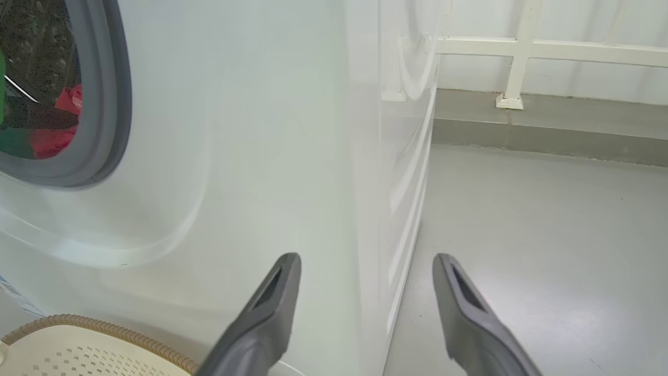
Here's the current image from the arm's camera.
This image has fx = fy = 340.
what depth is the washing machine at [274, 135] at 18 centimeters
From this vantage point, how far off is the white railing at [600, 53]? 87 centimeters
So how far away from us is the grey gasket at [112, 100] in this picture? 23 centimeters
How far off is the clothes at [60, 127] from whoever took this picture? 34 centimeters
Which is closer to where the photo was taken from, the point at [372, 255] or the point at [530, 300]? The point at [372, 255]
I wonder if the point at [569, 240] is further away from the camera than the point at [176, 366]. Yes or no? Yes
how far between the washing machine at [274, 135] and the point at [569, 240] 72 centimeters
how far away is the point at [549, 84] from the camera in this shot 107 centimeters
